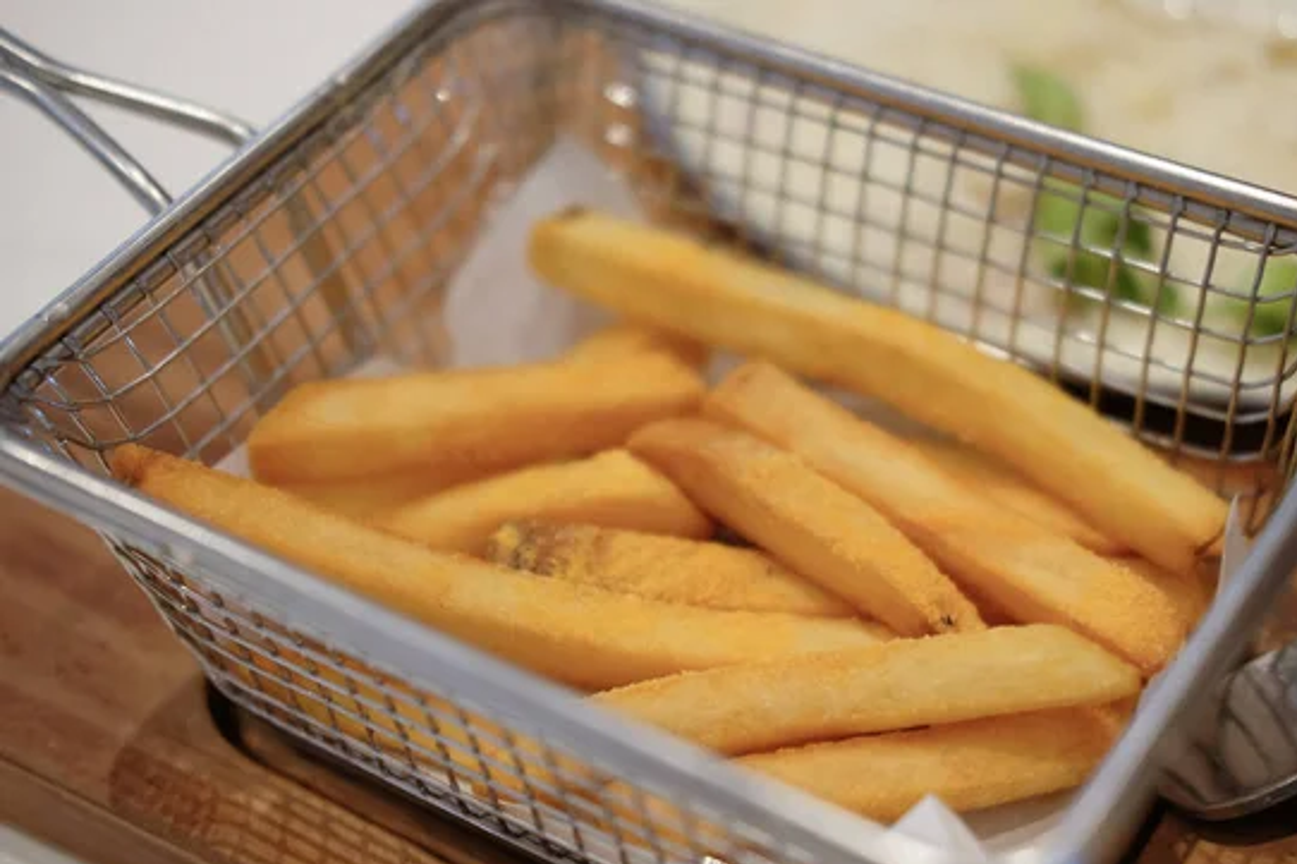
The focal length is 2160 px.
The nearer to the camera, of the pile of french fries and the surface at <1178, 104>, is the pile of french fries.
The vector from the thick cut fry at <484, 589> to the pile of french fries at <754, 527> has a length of 33 mm.
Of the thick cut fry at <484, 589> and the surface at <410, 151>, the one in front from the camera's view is the thick cut fry at <484, 589>.
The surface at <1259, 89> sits 324 mm from the camera.
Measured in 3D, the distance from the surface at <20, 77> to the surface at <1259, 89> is 180 mm.
